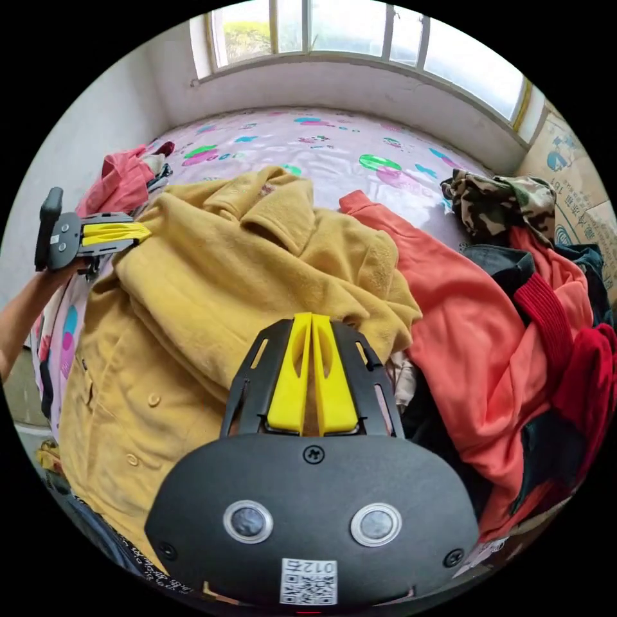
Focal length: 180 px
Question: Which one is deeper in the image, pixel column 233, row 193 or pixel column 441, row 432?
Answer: pixel column 233, row 193

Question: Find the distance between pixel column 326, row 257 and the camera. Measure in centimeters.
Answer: ~21.8 centimeters

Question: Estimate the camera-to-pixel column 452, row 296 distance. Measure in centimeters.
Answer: ~22.2 centimeters

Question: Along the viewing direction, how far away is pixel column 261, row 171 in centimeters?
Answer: ~32.0 centimeters

